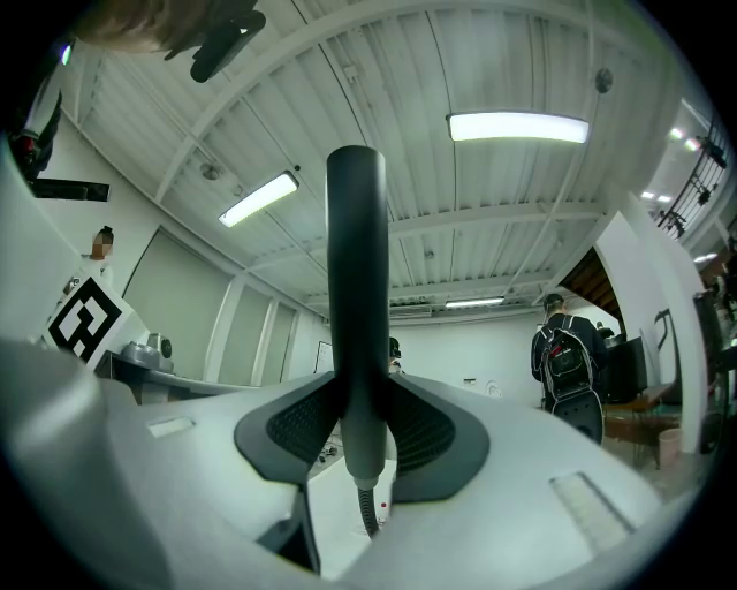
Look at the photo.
depth separation point (411, 176) to point (443, 246) (cm): 82
point (453, 248) distance from viewpoint (cm): 231
lens-to-point (288, 347) distance (cm): 389
